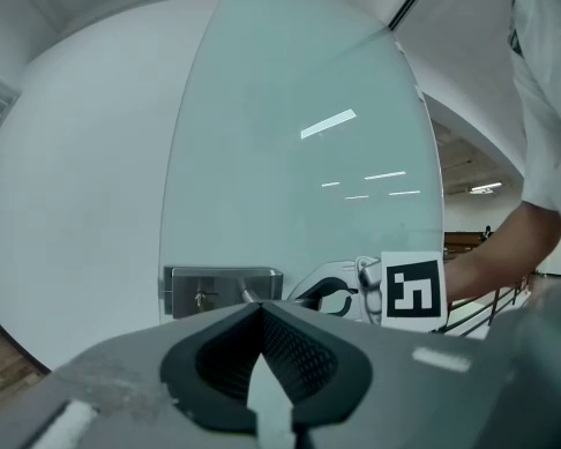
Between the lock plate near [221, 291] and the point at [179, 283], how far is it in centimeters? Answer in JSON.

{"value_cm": 6.5}

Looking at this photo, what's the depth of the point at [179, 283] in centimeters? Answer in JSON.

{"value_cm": 22.9}

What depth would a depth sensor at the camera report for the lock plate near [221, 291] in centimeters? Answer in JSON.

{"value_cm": 24.8}

